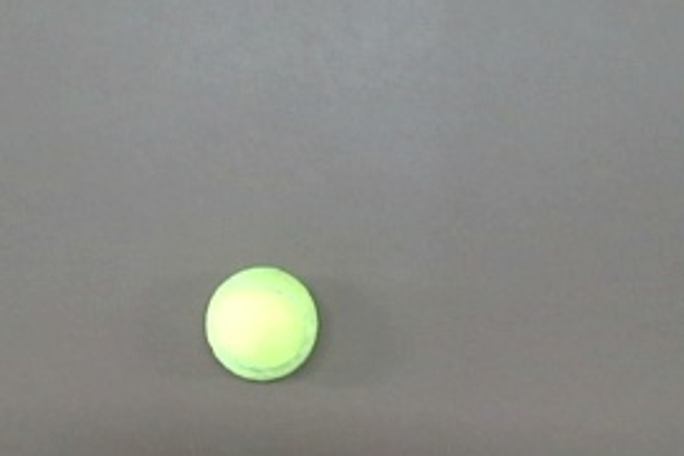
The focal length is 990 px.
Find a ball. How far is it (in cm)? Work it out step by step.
Position in the image: (262, 325)
Edges: (203, 324), (320, 324)
Span in pixels = 320 - 203 = 117 px
Real span ≈ 6.8 cm
Distance = focal length × real span / span in pixels = 990 × 6.8 / 117 = 57.5 cm
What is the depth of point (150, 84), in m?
0.575
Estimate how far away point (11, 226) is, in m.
0.590
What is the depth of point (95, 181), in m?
0.584
